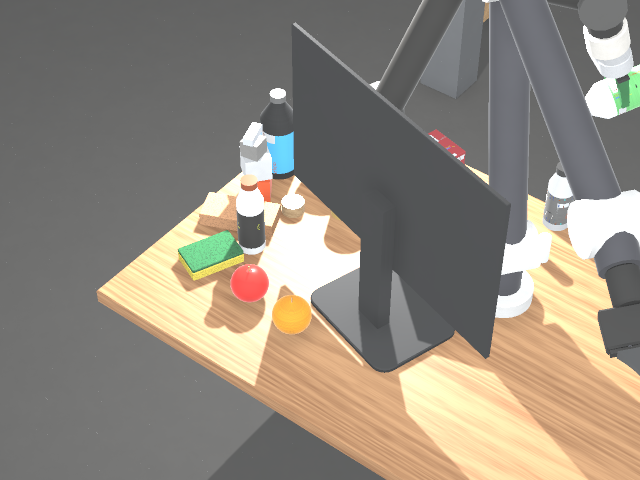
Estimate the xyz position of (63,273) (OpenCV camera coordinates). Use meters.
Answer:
(-0.655, 0.086, 3.313)

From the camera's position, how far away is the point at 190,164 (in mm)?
3615

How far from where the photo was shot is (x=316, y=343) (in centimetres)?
218.8

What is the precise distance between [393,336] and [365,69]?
187.0 cm

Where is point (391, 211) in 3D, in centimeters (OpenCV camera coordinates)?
(11.1, -4.4, 201.9)

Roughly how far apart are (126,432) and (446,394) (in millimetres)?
1079

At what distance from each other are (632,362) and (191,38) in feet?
8.47

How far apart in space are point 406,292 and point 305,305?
0.20m

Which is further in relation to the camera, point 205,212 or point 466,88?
point 466,88

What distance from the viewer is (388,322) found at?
2206 millimetres

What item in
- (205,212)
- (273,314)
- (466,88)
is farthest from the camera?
(466,88)

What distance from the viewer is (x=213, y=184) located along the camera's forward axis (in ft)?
11.67

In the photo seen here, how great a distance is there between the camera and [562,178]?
2.31 metres

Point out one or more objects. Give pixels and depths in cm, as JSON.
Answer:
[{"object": "bottle", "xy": [609, 96], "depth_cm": 229.0}]

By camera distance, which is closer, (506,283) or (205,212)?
(506,283)

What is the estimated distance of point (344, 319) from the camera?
2214mm

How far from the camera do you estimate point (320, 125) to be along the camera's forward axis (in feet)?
6.97

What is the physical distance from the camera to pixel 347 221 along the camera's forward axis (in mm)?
2186
